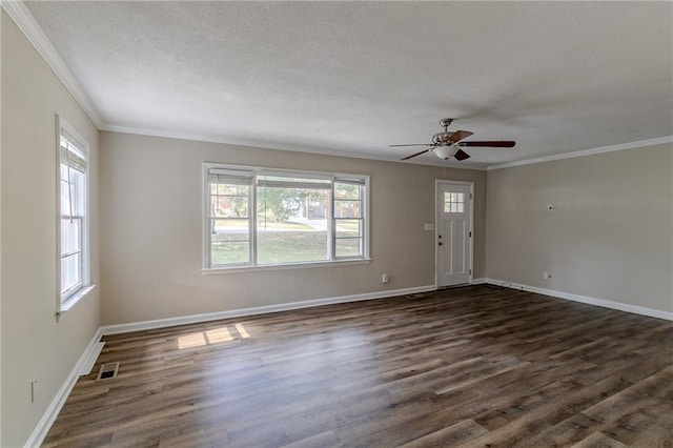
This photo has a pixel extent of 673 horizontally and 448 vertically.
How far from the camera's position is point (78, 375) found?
2.87 metres

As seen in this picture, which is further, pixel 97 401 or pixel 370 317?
pixel 370 317

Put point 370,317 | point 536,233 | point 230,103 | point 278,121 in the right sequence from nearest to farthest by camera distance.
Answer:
point 230,103 → point 278,121 → point 370,317 → point 536,233

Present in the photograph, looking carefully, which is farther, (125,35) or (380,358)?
(380,358)

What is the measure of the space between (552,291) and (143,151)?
681 cm

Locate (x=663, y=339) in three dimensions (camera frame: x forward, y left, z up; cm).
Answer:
(380, -377, -133)

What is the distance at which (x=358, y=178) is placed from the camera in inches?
219

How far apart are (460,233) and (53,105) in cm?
639

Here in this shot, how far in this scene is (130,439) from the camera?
2.09 metres

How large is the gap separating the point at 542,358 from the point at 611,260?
2.91 m

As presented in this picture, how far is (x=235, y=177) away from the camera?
15.1 feet

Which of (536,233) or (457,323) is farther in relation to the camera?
(536,233)

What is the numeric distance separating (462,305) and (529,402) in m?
2.84

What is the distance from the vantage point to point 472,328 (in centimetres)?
421

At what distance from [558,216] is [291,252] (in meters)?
4.67

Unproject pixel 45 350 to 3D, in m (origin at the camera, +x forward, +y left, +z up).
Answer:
(2.21, 1.95, -0.85)

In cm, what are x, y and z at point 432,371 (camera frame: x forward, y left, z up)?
(301, -88, -135)

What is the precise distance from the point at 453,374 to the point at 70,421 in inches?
117

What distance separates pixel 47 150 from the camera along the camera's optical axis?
2.28 meters

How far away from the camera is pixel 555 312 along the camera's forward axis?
191 inches

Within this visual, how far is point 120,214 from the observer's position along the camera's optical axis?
397 centimetres

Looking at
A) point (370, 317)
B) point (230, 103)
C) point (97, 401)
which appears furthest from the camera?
point (370, 317)

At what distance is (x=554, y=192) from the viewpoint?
5805mm
